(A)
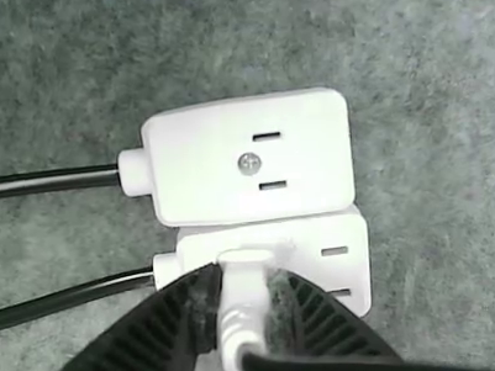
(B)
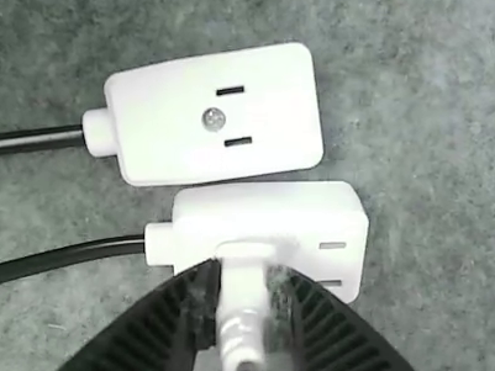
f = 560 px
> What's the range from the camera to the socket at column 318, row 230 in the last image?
138 mm
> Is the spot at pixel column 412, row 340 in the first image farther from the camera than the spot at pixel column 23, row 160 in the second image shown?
Yes
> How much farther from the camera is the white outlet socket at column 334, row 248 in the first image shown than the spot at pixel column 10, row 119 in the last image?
31 mm
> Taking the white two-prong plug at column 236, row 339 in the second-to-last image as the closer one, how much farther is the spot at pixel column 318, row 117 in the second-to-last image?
46 mm
